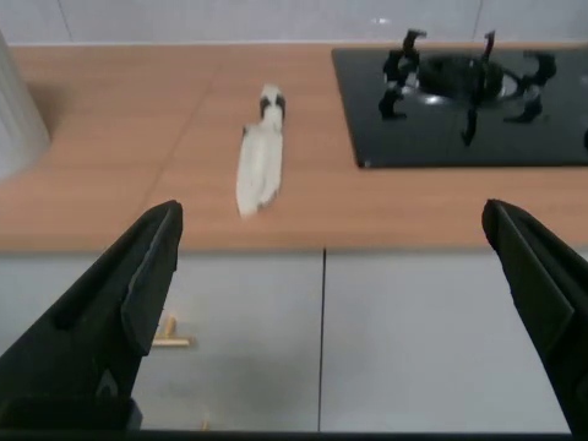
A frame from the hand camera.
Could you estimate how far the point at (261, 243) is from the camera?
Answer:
32.6 centimetres
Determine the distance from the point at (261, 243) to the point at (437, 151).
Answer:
20.0 centimetres
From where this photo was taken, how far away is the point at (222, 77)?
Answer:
54.6 centimetres
